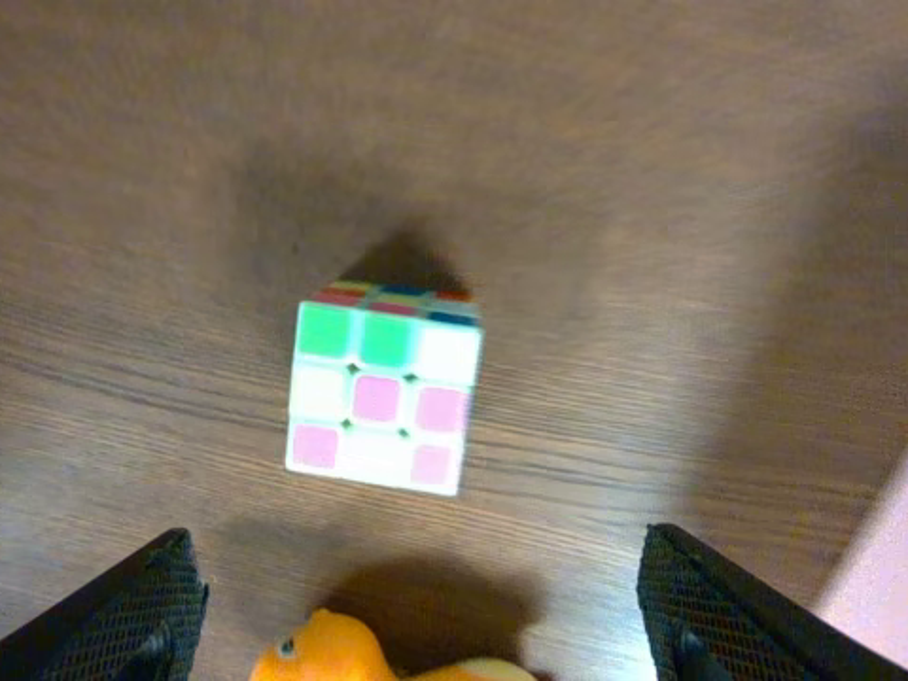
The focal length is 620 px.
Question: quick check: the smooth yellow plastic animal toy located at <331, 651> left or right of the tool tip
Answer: Left

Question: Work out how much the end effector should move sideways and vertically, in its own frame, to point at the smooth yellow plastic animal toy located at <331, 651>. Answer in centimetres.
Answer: Left 4 cm, down 14 cm

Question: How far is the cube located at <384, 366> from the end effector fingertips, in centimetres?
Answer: 10 cm

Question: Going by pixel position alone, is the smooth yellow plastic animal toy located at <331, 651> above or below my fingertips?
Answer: Below

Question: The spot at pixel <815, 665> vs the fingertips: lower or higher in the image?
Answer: Lower

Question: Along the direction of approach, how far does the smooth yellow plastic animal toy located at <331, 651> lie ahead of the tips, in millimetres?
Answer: 92 mm

